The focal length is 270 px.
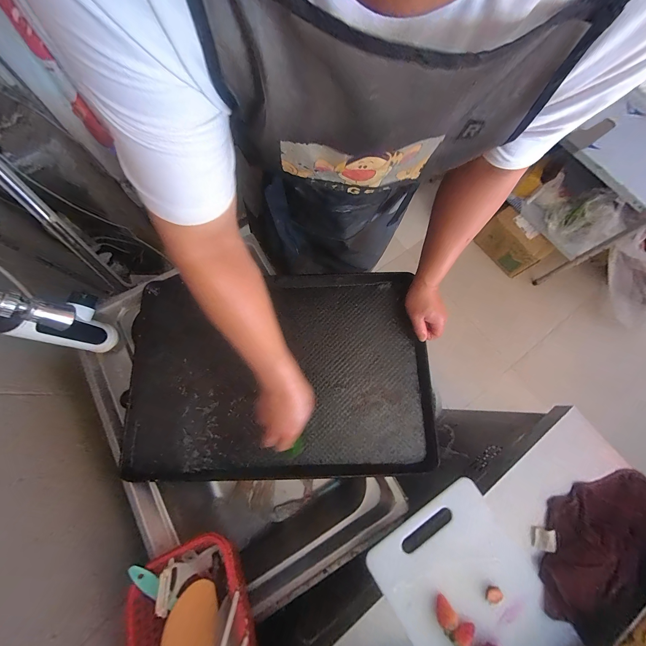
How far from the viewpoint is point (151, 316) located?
1.940 ft

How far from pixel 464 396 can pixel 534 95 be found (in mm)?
1573

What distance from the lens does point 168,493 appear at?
65.6 centimetres

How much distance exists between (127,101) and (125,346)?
563 millimetres

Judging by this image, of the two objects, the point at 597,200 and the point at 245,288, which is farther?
the point at 597,200

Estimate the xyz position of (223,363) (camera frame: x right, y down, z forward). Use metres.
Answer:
(-0.210, 0.085, 0.582)

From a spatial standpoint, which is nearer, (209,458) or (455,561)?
(455,561)

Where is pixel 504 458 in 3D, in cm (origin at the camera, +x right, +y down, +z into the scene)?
(33.0, 24.5, 49.8)

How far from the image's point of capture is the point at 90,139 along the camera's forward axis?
1021 millimetres

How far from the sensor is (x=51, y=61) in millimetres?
832

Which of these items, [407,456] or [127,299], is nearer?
[407,456]

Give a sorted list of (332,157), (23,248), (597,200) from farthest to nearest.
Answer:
(597,200) → (23,248) → (332,157)

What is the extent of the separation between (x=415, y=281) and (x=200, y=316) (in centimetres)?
46.5

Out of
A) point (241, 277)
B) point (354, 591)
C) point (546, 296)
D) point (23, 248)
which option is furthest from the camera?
point (546, 296)

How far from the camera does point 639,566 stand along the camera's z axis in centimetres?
41.0

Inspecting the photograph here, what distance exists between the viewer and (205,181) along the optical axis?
0.910 ft

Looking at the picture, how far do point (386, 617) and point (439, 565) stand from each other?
0.106 meters

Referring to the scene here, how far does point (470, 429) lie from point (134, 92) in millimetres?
813

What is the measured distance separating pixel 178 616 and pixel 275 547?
0.183 m

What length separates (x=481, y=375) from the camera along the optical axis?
60.62 inches

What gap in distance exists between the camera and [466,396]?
1541mm

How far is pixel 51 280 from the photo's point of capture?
0.826 m

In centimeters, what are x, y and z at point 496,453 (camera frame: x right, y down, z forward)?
(33.7, 25.4, 53.4)
